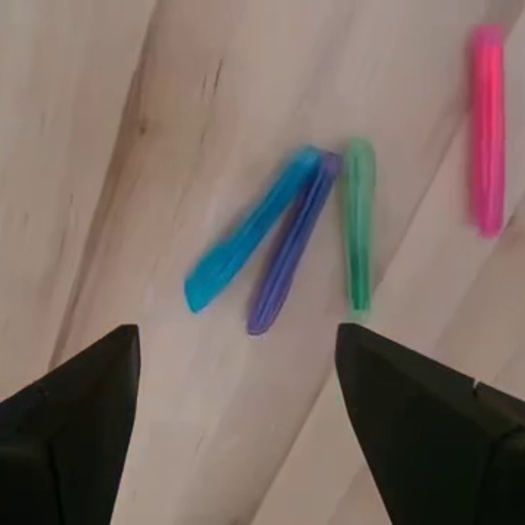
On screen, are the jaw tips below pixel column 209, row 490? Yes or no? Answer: No.
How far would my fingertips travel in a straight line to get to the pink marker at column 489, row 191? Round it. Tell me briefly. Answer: 0.16 m.
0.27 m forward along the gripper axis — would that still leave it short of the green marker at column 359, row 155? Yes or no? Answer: no
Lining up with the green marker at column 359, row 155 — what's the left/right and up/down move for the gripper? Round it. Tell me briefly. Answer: It needs 0.06 m right and 0.03 m up.
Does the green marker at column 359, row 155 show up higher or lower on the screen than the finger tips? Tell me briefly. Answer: In the photo, the green marker at column 359, row 155 appears higher than the finger tips.
